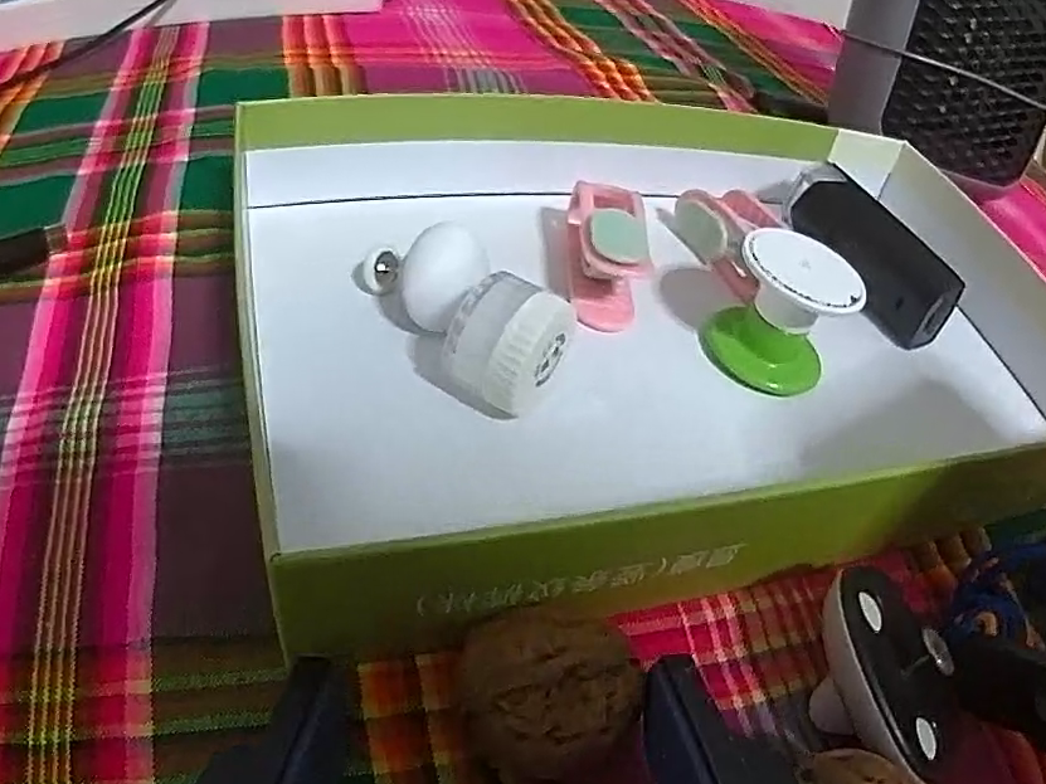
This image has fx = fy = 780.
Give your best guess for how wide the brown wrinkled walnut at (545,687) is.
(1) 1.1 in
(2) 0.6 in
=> 1
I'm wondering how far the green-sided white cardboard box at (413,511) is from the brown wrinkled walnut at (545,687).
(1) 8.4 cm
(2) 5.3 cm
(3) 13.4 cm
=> 2
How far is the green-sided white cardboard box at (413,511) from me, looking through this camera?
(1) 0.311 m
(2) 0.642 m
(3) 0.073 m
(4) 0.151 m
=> 4
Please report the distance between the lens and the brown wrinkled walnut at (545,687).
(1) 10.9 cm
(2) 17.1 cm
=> 1
